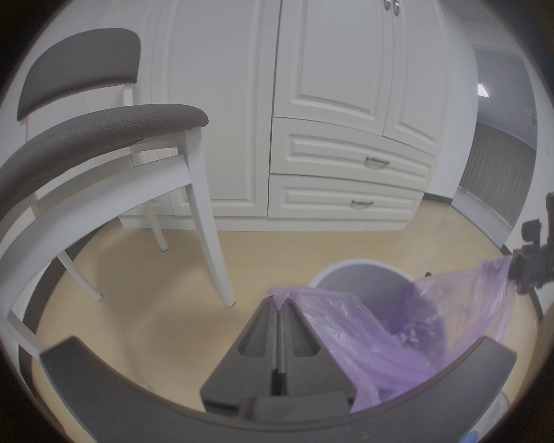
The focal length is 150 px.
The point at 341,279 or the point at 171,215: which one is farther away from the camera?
point at 171,215
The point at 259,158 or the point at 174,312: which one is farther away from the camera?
point at 259,158
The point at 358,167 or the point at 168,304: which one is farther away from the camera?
point at 358,167
